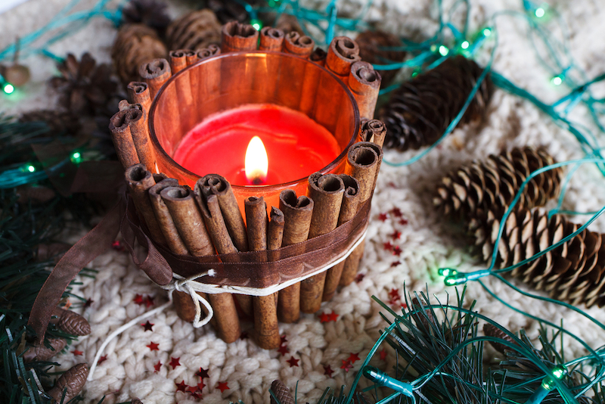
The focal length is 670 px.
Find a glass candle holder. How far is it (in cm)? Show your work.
Pixel: (244, 91)
Edge pixels: (149, 115), (356, 104)
Size in pixels = sqrt((356 - 149)**2 + (115 - 104)**2) = 207 px
True size ~ 8.3 cm
Depth = focal length * true size / size in pixels = 670 * 8.3 / 207 = 26.9 cm
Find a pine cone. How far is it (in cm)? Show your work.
Pixel: (497, 184)
Edge pixels: (434, 200), (561, 169)
Size in pixels = sqrt((561 - 434)**2 + (200 - 169)**2) = 131 px
True size ~ 6.0 cm
Depth = focal length * true size / size in pixels = 670 * 6.0 / 131 = 30.7 cm
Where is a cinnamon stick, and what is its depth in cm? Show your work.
Pixel: (262, 303)
Edge pixels: (254, 197), (268, 348)
Size in pixels = sqrt((268 - 254)**2 + (348 - 197)**2) = 152 px
True size ~ 5.8 cm
Depth = focal length * true size / size in pixels = 670 * 5.8 / 152 = 25.6 cm
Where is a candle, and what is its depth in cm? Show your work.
Pixel: (276, 138)
Edge pixels: (176, 148), (336, 144)
Size in pixels = sqrt((336 - 176)**2 + (148 - 144)**2) = 160 px
True size ~ 6.7 cm
Depth = focal length * true size / size in pixels = 670 * 6.7 / 160 = 28.1 cm
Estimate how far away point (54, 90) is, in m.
0.355
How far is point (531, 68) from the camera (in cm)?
36.1
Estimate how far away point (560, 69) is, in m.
0.366
